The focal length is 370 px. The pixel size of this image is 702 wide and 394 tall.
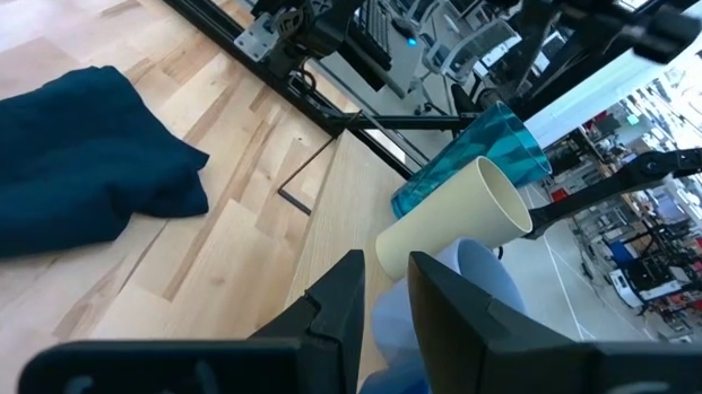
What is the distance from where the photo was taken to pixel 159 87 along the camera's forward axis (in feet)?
1.65

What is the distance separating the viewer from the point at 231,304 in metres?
0.42

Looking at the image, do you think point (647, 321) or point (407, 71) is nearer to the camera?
point (407, 71)

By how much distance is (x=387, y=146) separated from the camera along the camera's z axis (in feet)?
2.65

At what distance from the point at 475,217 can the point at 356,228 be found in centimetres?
13.4

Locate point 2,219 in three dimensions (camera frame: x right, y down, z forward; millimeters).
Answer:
(-282, 18, 296)

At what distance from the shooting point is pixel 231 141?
543mm

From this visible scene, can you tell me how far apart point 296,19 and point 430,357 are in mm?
622

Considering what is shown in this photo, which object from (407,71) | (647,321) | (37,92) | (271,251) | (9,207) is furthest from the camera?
(647,321)

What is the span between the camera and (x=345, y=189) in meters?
0.42

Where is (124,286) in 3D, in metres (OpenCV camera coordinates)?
(-0.223, 0.088, 0.359)

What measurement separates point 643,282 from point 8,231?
6.22 metres

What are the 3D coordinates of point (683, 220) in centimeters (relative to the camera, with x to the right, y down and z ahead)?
(406.9, 29.0, 438.6)

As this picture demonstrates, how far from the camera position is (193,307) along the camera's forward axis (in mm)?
393

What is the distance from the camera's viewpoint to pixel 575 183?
5078 mm

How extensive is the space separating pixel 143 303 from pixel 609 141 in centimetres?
541.3

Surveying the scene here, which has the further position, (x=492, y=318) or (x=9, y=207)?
(x=9, y=207)

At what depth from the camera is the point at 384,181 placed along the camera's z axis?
47.8 cm

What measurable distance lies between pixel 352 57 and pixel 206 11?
1.410 feet

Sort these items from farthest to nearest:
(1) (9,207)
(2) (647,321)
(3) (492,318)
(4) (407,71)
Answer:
(2) (647,321) → (4) (407,71) → (1) (9,207) → (3) (492,318)

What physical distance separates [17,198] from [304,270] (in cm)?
25.2

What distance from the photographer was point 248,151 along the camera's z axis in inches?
21.88

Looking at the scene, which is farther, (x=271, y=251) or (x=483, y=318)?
(x=271, y=251)
